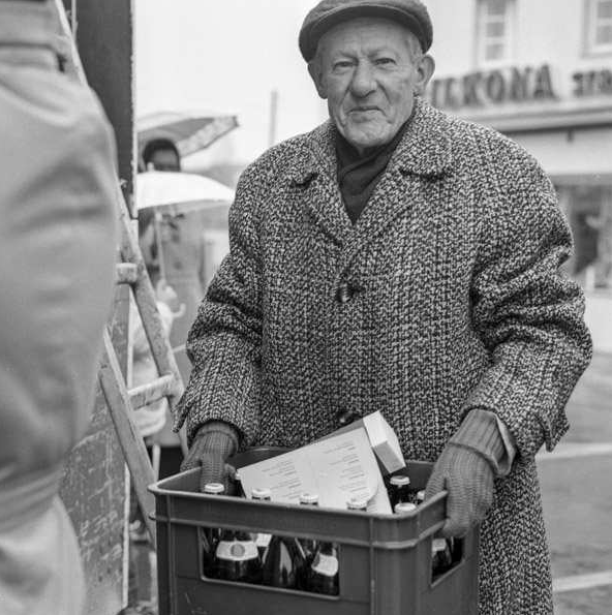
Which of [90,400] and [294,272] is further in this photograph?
[294,272]

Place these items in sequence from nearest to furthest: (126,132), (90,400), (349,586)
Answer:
1. (90,400)
2. (349,586)
3. (126,132)

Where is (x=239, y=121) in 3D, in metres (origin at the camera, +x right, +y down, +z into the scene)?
(-0.50, -1.38, 8.47)

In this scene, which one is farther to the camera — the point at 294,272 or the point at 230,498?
the point at 294,272

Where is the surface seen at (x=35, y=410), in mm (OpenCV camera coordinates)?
(-332, 127, 1394)

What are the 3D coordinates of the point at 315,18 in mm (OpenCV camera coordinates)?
(23, -689, 2722)

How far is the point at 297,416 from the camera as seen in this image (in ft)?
9.00

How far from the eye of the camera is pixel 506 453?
97.0 inches

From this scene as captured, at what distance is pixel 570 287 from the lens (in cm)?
261

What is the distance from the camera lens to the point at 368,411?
265cm

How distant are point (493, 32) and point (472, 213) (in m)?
17.7

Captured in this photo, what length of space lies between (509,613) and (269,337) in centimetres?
86

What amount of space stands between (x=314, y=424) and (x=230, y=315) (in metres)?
0.36

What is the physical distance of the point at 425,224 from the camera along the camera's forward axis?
8.56 ft

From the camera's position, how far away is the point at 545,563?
273 cm

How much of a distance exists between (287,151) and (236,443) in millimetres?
773

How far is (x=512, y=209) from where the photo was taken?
2.60m

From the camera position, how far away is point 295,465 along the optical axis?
2.43 meters

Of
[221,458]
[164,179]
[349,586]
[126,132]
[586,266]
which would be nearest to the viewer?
[349,586]

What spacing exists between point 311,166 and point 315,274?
0.28 meters

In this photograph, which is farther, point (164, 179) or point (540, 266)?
point (164, 179)

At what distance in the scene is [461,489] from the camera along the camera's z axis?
231 cm

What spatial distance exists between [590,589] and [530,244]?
3666 mm
